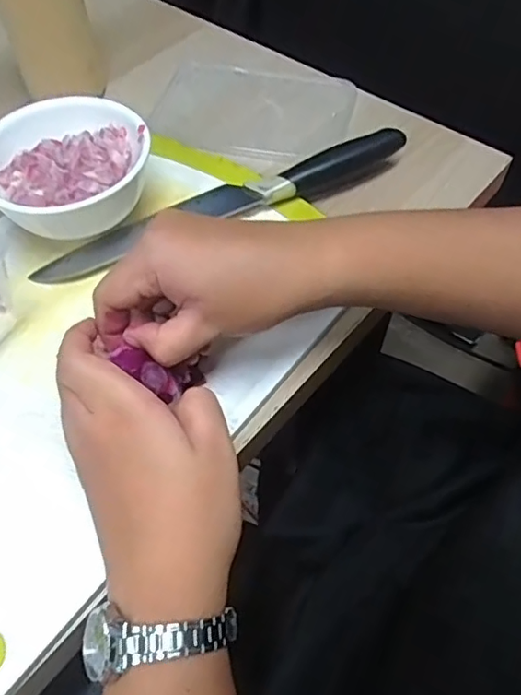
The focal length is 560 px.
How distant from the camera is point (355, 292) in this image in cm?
28.7

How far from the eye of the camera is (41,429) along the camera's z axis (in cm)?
32.0

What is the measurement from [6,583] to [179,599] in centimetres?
10.6

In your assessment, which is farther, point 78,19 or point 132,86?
point 132,86

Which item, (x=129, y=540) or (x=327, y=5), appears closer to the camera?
(x=129, y=540)

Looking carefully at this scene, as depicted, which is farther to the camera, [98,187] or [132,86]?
[132,86]

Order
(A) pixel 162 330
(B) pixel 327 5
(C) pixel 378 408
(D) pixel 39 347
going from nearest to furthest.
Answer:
1. (A) pixel 162 330
2. (D) pixel 39 347
3. (C) pixel 378 408
4. (B) pixel 327 5

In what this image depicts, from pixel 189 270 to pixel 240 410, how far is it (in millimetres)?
98

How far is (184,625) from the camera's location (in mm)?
226

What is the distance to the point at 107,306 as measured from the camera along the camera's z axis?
0.961ft

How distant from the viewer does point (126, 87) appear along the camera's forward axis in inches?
21.48

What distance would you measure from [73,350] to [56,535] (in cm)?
10.1

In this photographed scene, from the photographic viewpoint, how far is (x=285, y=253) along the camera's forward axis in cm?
27.8

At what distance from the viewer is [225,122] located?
1.821ft

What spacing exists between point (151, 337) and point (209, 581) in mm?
121

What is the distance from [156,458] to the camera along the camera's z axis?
24.6 centimetres

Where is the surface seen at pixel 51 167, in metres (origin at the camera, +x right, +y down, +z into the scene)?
(-0.148, -0.127, 0.392)

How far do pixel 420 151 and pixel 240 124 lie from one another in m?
0.184

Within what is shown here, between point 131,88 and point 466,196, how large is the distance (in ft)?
1.102

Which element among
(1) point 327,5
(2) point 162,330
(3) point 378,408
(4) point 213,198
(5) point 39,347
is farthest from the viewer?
(1) point 327,5

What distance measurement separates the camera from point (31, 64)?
46.7cm

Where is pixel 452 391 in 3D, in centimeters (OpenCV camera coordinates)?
(18.6, 4.2, 53.9)

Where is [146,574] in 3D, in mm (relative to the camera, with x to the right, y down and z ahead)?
(-47, 94, 230)
